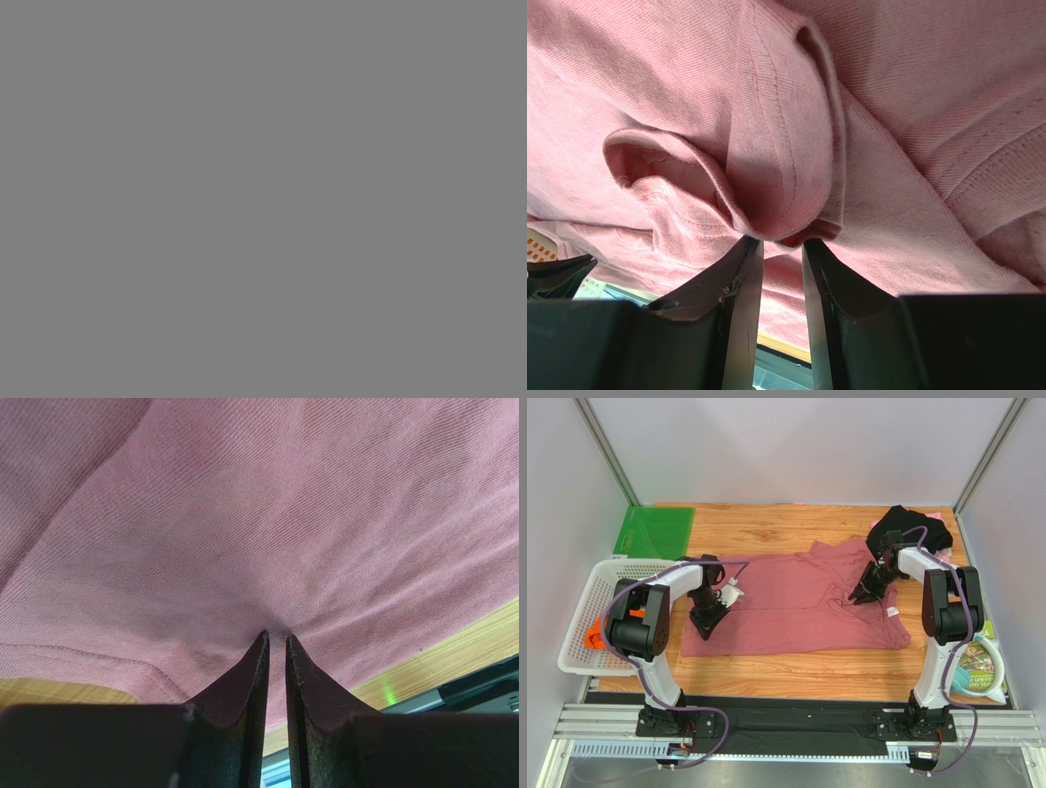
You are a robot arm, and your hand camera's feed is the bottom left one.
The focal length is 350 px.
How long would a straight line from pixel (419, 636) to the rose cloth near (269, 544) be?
~9.5 centimetres
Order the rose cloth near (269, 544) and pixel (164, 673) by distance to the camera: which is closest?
the rose cloth near (269, 544)
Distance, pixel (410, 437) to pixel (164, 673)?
~12.8 centimetres
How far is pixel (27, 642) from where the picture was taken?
~12.0 centimetres
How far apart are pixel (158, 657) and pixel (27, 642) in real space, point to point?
~4.6 centimetres
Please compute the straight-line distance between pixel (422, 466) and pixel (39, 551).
~10.3 centimetres
